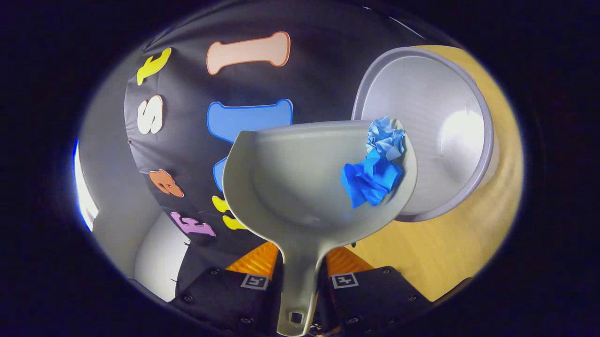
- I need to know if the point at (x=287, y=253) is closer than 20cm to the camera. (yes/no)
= Yes
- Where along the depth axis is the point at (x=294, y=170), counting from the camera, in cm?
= 16.9
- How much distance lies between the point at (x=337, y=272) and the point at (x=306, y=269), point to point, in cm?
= 2.7
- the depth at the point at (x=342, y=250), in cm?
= 10.5
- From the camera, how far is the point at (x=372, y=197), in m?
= 0.124
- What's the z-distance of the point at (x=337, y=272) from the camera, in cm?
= 7.6
